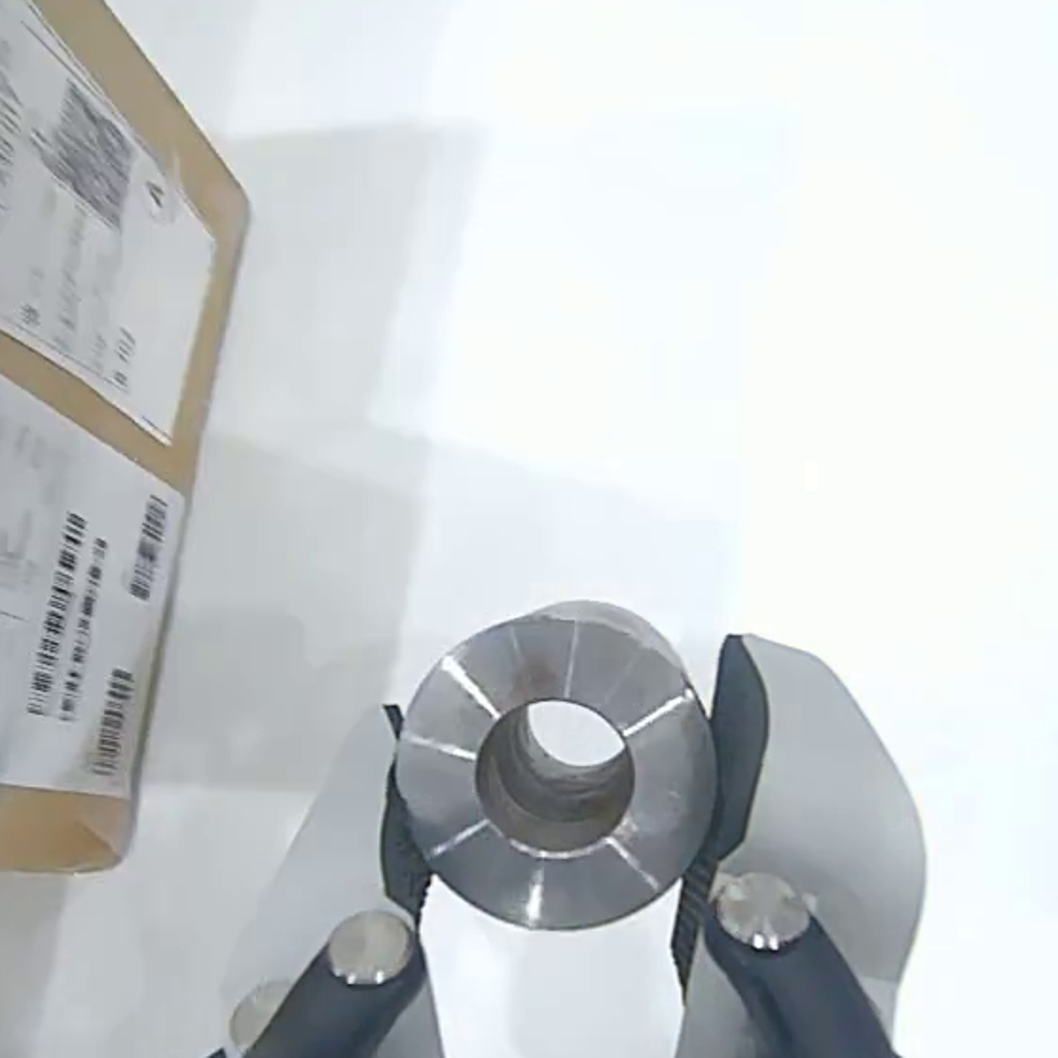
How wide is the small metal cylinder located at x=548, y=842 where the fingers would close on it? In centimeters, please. Around 3.6 cm
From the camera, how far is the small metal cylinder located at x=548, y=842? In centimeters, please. Around 10.4 cm
